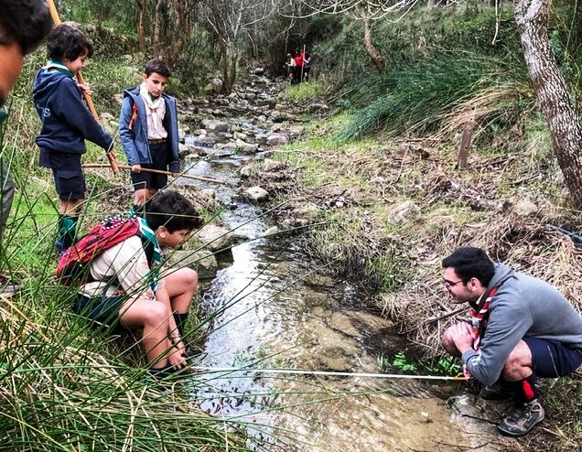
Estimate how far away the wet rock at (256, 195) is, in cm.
594.1
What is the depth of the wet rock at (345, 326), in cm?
360.0
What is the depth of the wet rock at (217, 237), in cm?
457.8
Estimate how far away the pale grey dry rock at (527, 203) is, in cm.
393.9
